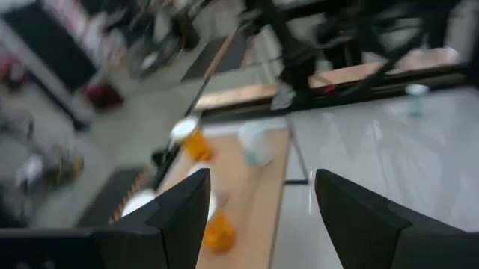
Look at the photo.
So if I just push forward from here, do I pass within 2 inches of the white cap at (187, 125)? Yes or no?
no
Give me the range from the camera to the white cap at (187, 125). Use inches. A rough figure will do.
15 inches
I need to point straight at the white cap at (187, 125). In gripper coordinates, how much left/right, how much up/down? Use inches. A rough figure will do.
left 4 inches and down 2 inches
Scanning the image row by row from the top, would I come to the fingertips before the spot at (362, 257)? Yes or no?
yes
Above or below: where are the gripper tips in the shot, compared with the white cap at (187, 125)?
below
